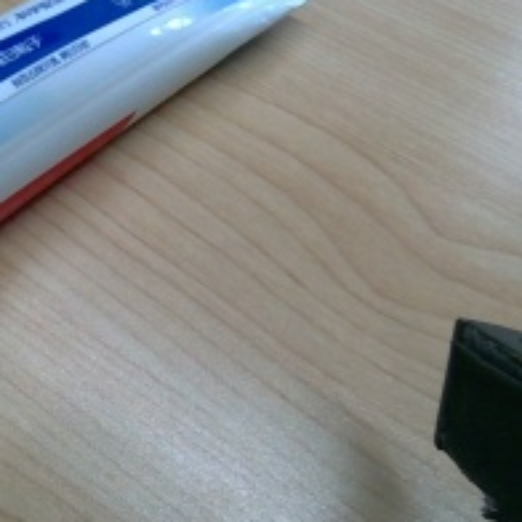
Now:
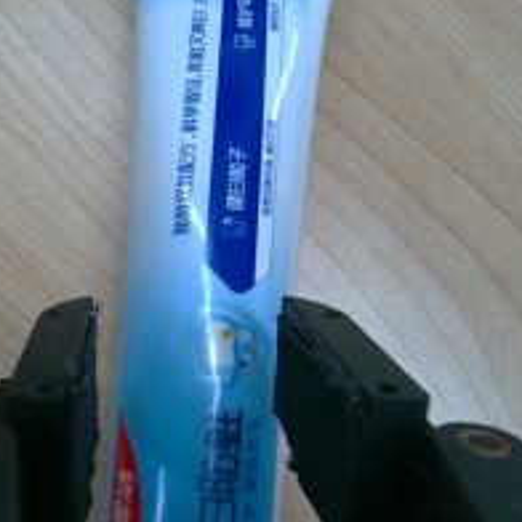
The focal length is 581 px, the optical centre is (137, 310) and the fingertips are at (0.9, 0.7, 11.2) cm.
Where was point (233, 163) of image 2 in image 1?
[24, 43]
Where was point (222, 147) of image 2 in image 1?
[27, 33]
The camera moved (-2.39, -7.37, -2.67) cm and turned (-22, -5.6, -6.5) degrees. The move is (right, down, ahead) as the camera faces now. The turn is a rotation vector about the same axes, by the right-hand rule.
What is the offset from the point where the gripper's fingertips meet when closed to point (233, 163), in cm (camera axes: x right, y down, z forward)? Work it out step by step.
Match in image 1: (24, 43)
Lens distortion: small
Corrected for the turn = (24, 43) rotated by (22, 5.6, 6.5) degrees = (111, -311)
Shift in y = -311 − 163 = -474 px
Pixels from centre = -311 − 310 = -621 px
Depth = (focal length × move down − pixels from centre × move ahead) / shift = (581 × (-7.37) − (-621) × (-2.67)) / (-474) = (-4281.97 − 1658.07) / (-474) = -5940.04 / (-474) = 12.5 cm
Right of the camera = (x − centre x) × depth / focal length = (233 − 137) × 12.5 / 581 = 2.1 cm
Down from the camera = (y − centre y) × depth / focal length = (163 − 310) × 12.5 / 581 = -3.2 cm
Offset = (right, down, depth) − fingertips = (2.1, -3.2, 12.5) − (0.9, 0.7, 11.2) = (1.2, -3.9, 1.3) cm
Between the fingers? no
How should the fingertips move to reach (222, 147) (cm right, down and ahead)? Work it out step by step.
Match in image 1: (27, 33)
Lens distortion: small
Corrected for the turn = (27, 33) rotated by (22, 5.6, 6.5) degrees = (116, -329)
Shift in y = -329 − 147 = -476 px
Pixels from centre = -329 − 310 = -639 px
Depth = (focal length × move down − pixels from centre × move ahead) / shift = (581 × (-7.37) − (-639) × (-2.67)) / (-476) = (-4281.97 − 1706.13) / (-476) = -5988.1 / (-476) = 12.6 cm
Right of the camera = (x − centre x) × depth / focal length = (222 − 137) × 12.6 / 581 = 1.8 cm
Down from the camera = (y − centre y) × depth / focal length = (147 − 310) × 12.6 / 581 = -3.5 cm
Offset = (right, down, depth) − fingertips = (1.8, -3.5, 12.6) − (0.9, 0.7, 11.2) = (0.9, -4.2, 1.4) cm
Between the fingers? no
